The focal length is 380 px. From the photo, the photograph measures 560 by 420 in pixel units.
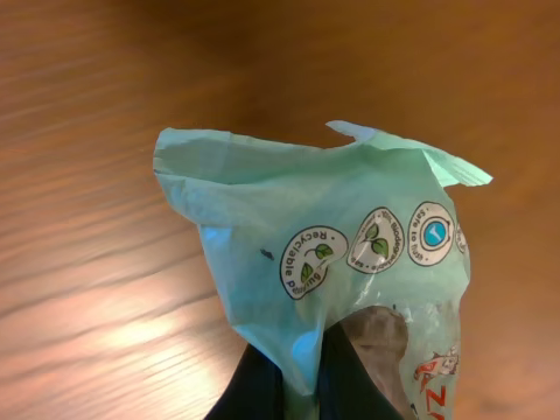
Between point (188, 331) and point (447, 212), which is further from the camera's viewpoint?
point (188, 331)

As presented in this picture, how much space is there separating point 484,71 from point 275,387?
25.1 centimetres

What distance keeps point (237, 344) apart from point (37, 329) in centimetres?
10.8

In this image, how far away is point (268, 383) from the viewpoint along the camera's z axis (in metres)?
0.063

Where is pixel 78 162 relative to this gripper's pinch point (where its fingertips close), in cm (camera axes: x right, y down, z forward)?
(-9.7, -5.7, 8.5)

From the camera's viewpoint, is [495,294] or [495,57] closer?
[495,57]

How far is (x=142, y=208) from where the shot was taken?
0.640ft

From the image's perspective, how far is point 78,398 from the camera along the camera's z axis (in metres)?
0.212

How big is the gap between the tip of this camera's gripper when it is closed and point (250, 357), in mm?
26

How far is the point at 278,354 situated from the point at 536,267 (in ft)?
1.057

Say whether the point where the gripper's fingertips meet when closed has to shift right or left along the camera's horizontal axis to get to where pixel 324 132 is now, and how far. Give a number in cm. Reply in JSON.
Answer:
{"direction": "right", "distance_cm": 2.4}

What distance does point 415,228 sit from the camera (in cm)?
8.1

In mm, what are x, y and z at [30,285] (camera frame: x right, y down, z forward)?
(-122, 37, 188)

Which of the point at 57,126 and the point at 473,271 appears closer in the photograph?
the point at 57,126

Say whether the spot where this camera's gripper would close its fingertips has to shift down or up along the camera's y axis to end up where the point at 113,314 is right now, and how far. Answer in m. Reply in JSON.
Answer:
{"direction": "down", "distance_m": 0.022}

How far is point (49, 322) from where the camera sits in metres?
0.196

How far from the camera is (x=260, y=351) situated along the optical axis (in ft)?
0.236

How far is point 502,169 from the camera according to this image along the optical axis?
0.880 feet

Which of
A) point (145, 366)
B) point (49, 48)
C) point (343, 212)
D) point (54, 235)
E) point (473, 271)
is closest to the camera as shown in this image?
point (343, 212)

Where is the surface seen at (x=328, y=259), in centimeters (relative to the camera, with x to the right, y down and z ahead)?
(0.9, 1.0, 7.3)

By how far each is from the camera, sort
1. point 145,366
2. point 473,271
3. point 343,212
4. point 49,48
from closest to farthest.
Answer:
1. point 343,212
2. point 49,48
3. point 145,366
4. point 473,271

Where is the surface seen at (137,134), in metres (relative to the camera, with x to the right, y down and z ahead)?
(-0.069, -0.037, 0.185)

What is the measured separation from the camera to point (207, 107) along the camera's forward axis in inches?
7.56

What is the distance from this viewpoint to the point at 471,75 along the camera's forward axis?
23.8cm

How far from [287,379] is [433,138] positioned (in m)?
0.212

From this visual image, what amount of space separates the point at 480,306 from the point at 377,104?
19.0cm

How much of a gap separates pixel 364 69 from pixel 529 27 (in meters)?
0.126
